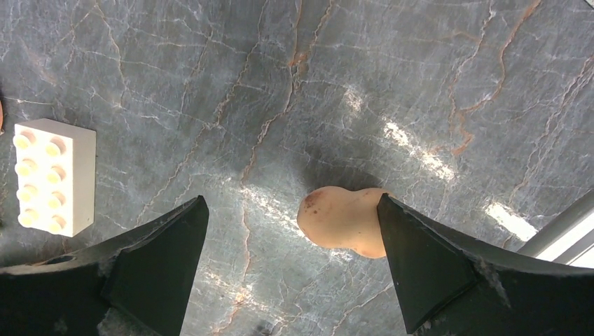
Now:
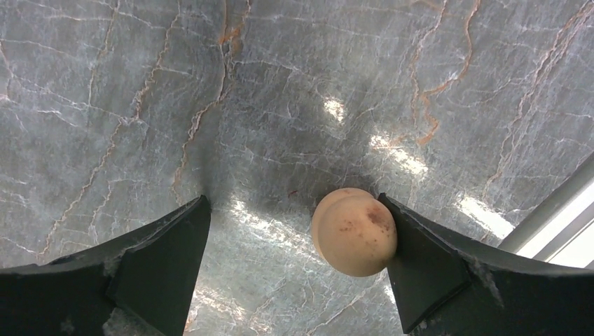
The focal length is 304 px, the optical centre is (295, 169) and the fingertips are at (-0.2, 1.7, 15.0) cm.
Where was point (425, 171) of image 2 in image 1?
[458, 177]
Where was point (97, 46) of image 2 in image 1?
[192, 66]
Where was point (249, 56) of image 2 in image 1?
[312, 76]
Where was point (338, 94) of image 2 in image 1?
[385, 110]
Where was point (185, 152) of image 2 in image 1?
[254, 153]
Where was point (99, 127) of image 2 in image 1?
[187, 130]
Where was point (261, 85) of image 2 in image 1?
[321, 100]
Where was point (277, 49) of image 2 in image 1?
[336, 71]
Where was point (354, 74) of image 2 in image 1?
[399, 93]
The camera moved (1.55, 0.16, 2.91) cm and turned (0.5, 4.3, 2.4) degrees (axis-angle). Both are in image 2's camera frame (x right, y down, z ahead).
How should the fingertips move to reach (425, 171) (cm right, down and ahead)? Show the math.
Match in image 1: (458, 177)
Lens distortion: small
Corrected for the turn = (458, 177) rotated by (-0.5, -4.3, -2.4) degrees = (430, 173)
Shift in x = 430 − 425 = 5 px, too small to triangulate
Depth ≈ 15.1 cm
Right of the camera = (x − centre x) × depth / focal length = (425 − 295) × 15.1 / 304 = 6.5 cm
Down from the camera = (y − centre y) × depth / focal length = (171 − 169) × 15.1 / 304 = 0.1 cm
Offset = (right, down, depth) − fingertips = (6.5, 0.1, 15.1) − (-0.2, 1.7, 15.0) = (6.7, -1.6, 0.1) cm
Between the fingers? no
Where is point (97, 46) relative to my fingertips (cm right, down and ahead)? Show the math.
Match in image 1: (192, 66)
Lens distortion: small
Corrected for the turn = (192, 66) rotated by (-0.5, -4.3, -2.4) degrees = (162, 71)
Shift in x = 162 − 97 = 65 px
Pixels from centre = 162 − 295 = -133 px
Depth = (focal length × move right − pixels from centre × move ahead) / shift = (304 × 1.55 − (-133) × 2.91) / 65 = (471.2 − (-387.03)) / 65 = 858.23 / 65 = 13.2 cm
Right of the camera = (x − centre x) × depth / focal length = (97 − 295) × 13.2 / 304 = -8.6 cm
Down from the camera = (y − centre y) × depth / focal length = (46 − 169) × 13.2 / 304 = -5.3 cm
Offset = (right, down, depth) − fingertips = (-8.6, -5.3, 13.2) − (-0.2, 1.7, 15.0) = (-8.4, -7.0, -1.8) cm
Between the fingers? no
